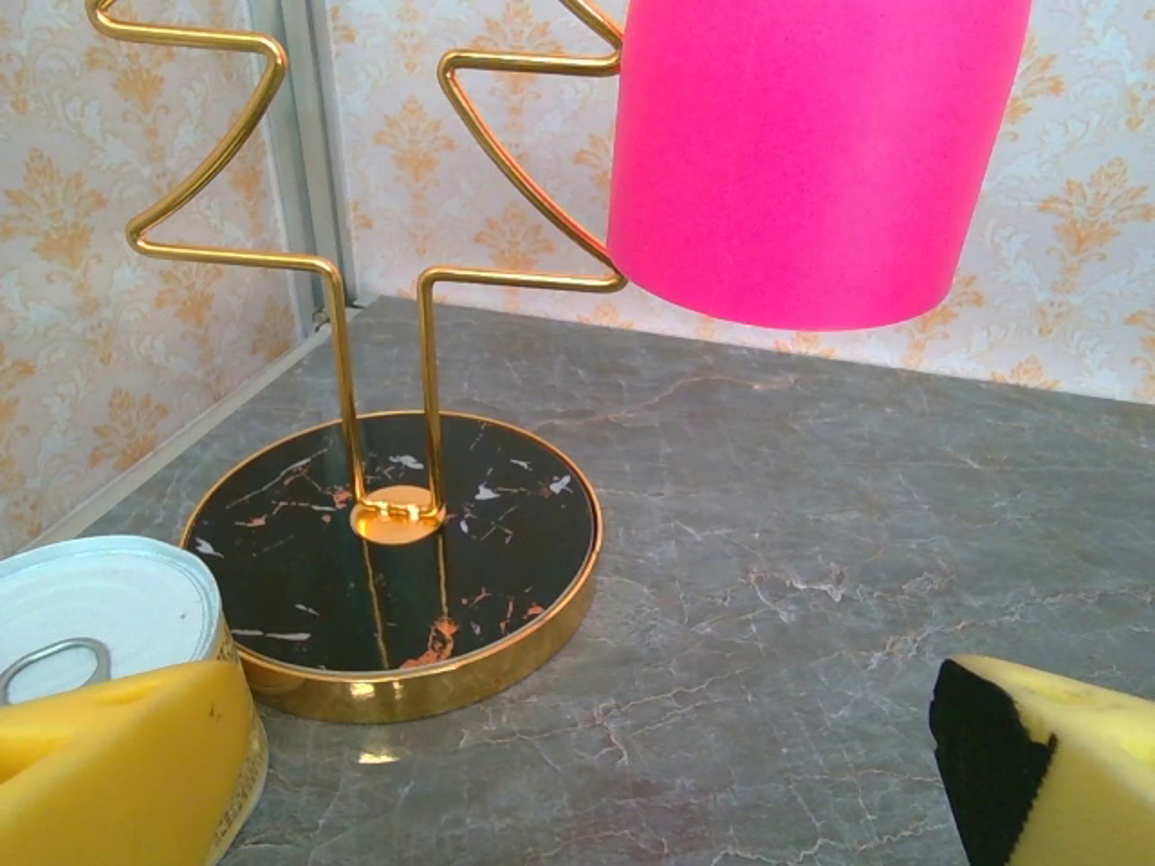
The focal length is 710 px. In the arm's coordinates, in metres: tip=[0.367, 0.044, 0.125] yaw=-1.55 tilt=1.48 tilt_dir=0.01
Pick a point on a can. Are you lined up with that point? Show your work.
Can: at (98, 610)
Spot straight below the gripper: below the picture
Offset right in the picture ~ -0.114 m
Offset up in the picture ~ 0.060 m
Picture right, in the arm's axes = (cos(yaw), sin(yaw)) = (cos(-1.55), sin(-1.55)) = (0.021, -1.000)
Picture up, in the arm's axes = (-sin(yaw), cos(yaw)) = (1.000, 0.021)
Move = offset right * picture right + offset up * picture up = -0.114 * (0.021, -1.000) + 0.060 * (1.000, 0.021) = (0.058, 0.115) m
Goal = tip + move = (0.367, 0.044) + (0.058, 0.115) = (0.425, 0.159) m
Distance to move = sqrt(0.058**2 + 0.115**2) = 0.129 m
Lined up (within 0.02 m)? 0.129 >= 0.02, so no
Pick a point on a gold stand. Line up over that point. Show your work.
Gold stand: at (390, 552)
Spot straight below the gripper: below the picture
Offset right in the picture ~ -0.061 m
Offset up in the picture ~ 0.132 m
Picture right, in the arm's axes = (cos(yaw), sin(yaw)) = (cos(-1.55), sin(-1.55)) = (0.021, -1.000)
Picture up, in the arm's axes = (-sin(yaw), cos(yaw)) = (1.000, 0.021)
Move = offset right * picture right + offset up * picture up = -0.061 * (0.021, -1.000) + 0.132 * (1.000, 0.021) = (0.131, 0.064) m
Goal = tip + move = (0.367, 0.044) + (0.131, 0.064) = (0.498, 0.108) m
Distance to move = sqrt(0.131**2 + 0.064**2) = 0.146 m
Lined up before moving (within 0.02 m)? 0.146 >= 0.02, so no
